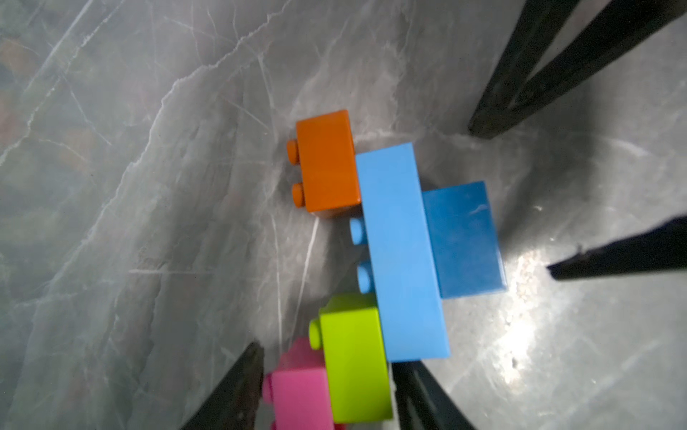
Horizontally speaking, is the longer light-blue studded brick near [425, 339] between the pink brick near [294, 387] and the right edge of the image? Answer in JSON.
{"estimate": "yes"}
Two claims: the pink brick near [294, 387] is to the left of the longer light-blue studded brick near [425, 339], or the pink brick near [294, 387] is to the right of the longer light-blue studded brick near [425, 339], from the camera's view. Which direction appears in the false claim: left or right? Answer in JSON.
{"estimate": "right"}
